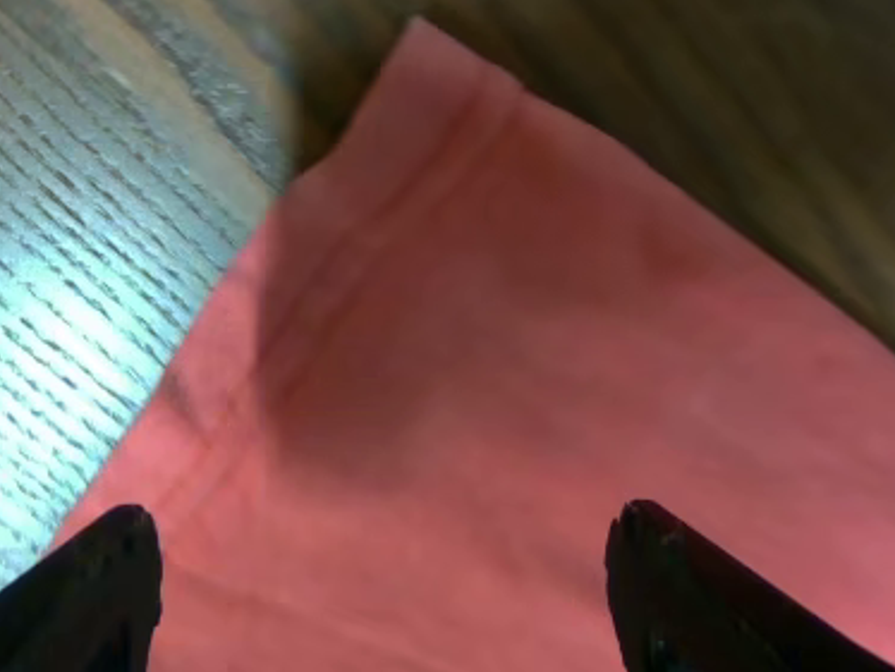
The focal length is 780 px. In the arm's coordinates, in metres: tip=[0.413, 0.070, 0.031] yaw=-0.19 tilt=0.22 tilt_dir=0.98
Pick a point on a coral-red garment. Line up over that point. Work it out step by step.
Coral-red garment: pixel (501, 350)
Going straight down, the gripper lands at: (359, 400)
Offset right in the image ≈ 0.024 m
Offset up in the image ≈ 0.009 m
Image right, in the arm's axes = (cos(yaw), sin(yaw)) = (cos(-0.19), sin(-0.19)) = (0.982, -0.189)
Image up, in the arm's axes = (-sin(yaw), cos(yaw)) = (0.189, 0.982)
Move = offset right × image right + offset up × image up = 0.024 × (0.982, -0.189) + 0.009 × (0.189, 0.982) = (0.025, 0.004) m
Goal = tip + move = (0.413, 0.070) + (0.025, 0.004) = (0.438, 0.074) m
Distance to move = √(0.025² + 0.004²) = 0.025 m
Lined up already (within 0.02 m)? 0.025 ≥ 0.02, so no
